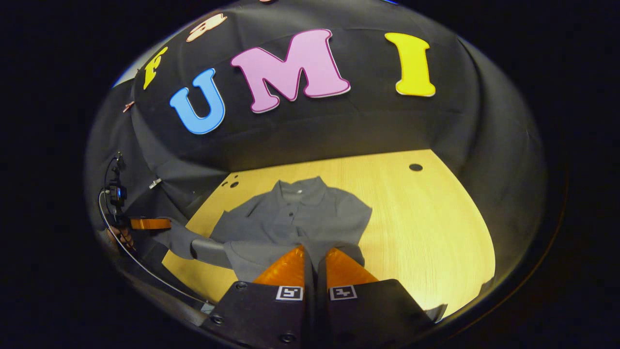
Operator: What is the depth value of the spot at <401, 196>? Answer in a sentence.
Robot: The estimated depth of the spot at <401, 196> from the camera is 384 mm.
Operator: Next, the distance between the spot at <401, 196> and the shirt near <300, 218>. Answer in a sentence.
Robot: The direct distance between the spot at <401, 196> and the shirt near <300, 218> works out to 298 mm.
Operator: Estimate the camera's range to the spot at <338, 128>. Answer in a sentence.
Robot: From the look of it, the spot at <338, 128> is 553 mm from the camera.
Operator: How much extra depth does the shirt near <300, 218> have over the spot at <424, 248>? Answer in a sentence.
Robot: The additional distance from the camera to the shirt near <300, 218>, beyond the spot at <424, 248>, is 196 mm.
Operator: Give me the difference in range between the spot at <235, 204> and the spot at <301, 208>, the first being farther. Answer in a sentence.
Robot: Compared with the spot at <301, 208>, the spot at <235, 204> is farther from the lens by 134 mm.
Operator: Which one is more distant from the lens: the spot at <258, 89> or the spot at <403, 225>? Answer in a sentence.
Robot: Seen from the camera, of the spot at <258, 89> and the spot at <403, 225> the further one is the spot at <258, 89>.
